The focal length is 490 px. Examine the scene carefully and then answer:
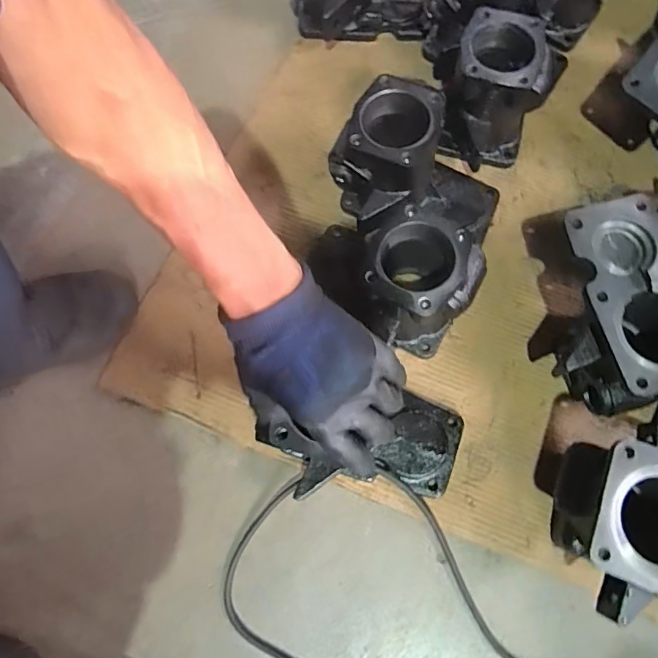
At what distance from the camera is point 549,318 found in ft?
1.813

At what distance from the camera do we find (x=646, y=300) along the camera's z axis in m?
0.496

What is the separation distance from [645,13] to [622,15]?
0.037m

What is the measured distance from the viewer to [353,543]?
1.693 ft

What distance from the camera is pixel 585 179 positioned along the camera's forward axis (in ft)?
1.998

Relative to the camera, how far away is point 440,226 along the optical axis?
1.525ft

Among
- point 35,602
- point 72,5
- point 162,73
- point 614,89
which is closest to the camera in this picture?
point 72,5

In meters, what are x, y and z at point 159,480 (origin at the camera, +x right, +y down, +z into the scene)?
(-0.183, 0.168, 0.560)

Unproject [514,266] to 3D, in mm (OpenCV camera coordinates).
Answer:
(227, -76, 573)

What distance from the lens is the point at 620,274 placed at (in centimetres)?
44.6

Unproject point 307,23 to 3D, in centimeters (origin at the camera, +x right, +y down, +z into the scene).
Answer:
(-2.7, -42.9, 70.1)

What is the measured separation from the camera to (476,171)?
0.608 meters

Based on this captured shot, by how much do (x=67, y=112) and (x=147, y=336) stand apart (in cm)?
35.3

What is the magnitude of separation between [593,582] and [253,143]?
654 mm

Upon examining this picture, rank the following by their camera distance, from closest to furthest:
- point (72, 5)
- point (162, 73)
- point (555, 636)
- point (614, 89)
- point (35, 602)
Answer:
point (72, 5), point (162, 73), point (555, 636), point (35, 602), point (614, 89)

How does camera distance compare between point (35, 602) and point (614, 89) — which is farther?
point (614, 89)

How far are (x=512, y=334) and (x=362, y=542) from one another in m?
0.288

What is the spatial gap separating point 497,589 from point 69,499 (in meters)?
0.473

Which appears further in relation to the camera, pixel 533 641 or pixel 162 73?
pixel 533 641

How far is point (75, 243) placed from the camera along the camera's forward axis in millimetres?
664

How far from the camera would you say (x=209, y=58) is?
724 millimetres

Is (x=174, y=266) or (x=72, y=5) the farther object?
(x=174, y=266)

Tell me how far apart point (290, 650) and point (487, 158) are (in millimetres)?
606
